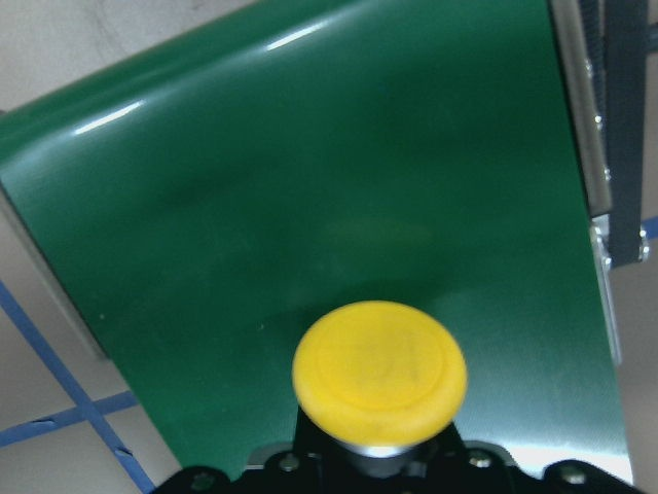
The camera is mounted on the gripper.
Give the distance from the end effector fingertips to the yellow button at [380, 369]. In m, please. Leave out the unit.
0.044
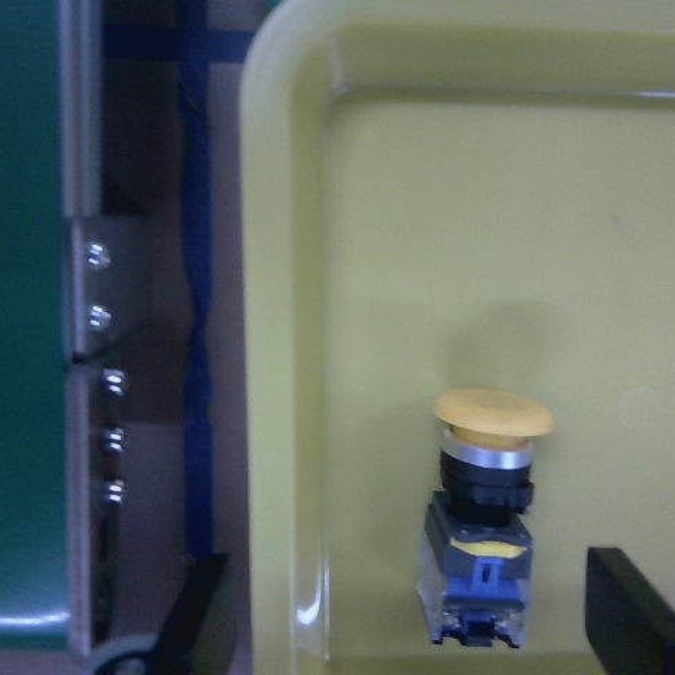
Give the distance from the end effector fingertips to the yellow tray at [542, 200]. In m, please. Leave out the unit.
0.133
